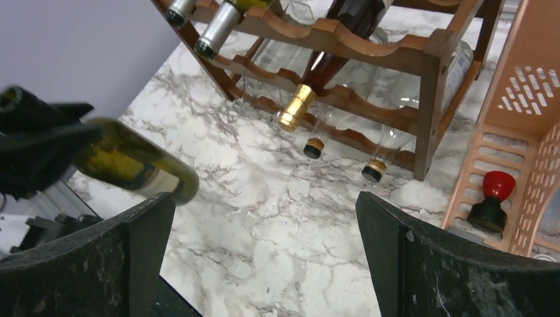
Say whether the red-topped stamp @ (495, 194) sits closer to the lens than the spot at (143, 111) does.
Yes

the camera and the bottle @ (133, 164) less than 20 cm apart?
No

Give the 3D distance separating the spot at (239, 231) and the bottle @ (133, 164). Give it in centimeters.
22.9

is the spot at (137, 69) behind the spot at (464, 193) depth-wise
Yes

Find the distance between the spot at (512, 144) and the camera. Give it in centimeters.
45.0

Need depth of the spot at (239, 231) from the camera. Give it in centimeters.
53.6

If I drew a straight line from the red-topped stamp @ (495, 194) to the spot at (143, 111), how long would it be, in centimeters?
74.4

